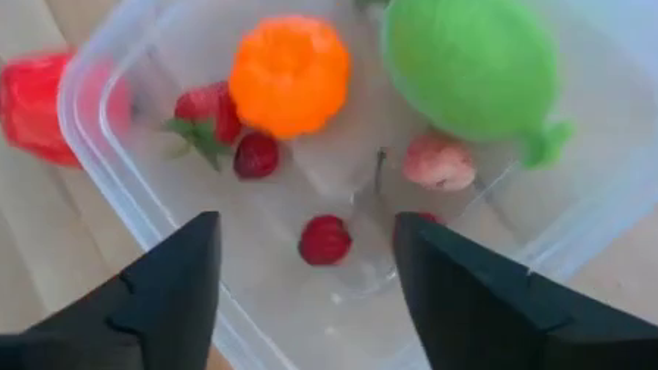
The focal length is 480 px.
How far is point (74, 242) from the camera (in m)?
0.262
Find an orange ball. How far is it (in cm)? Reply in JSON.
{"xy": [291, 75], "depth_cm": 19.0}
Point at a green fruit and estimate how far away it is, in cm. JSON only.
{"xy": [472, 57], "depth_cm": 16.0}
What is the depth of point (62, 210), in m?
0.266
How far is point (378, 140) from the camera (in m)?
0.216
